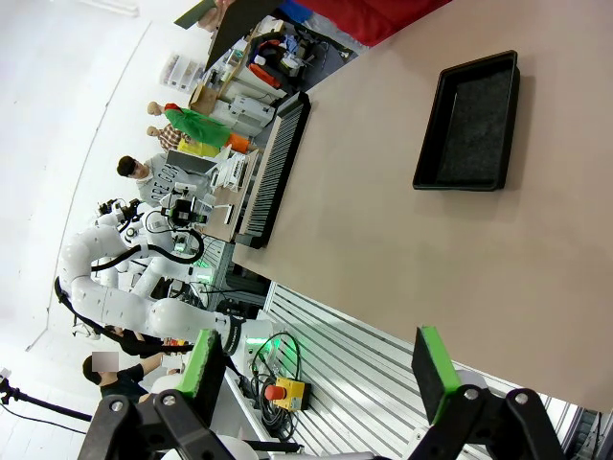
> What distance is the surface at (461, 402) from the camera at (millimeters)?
90 millimeters.
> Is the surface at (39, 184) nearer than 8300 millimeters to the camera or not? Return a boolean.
True
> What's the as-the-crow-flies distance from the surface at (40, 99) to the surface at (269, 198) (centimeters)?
544.3 centimeters.
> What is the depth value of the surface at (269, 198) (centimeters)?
98.3 centimeters.
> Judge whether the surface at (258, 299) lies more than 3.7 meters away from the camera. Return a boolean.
False
